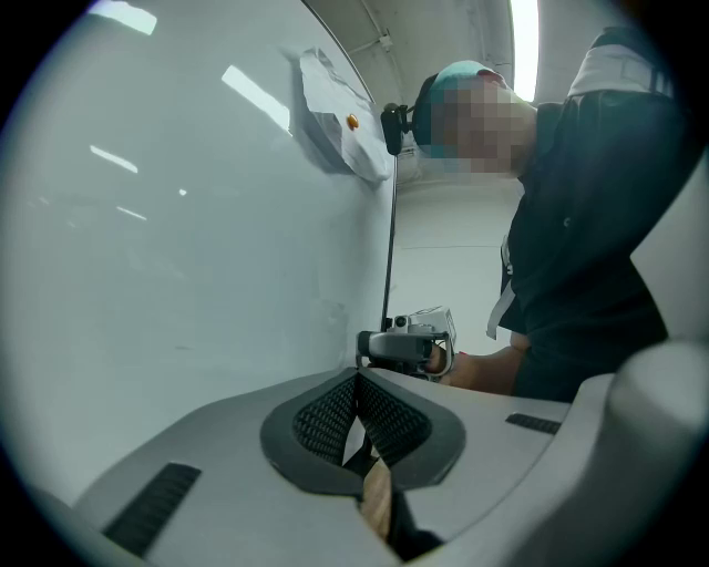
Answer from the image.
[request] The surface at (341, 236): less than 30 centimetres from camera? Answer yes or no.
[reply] Yes
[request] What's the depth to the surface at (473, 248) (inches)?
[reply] Approx. 63.6 inches
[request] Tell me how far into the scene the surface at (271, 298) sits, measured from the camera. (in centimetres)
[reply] Approx. 14.1 centimetres
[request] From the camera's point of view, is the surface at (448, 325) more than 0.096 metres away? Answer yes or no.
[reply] Yes
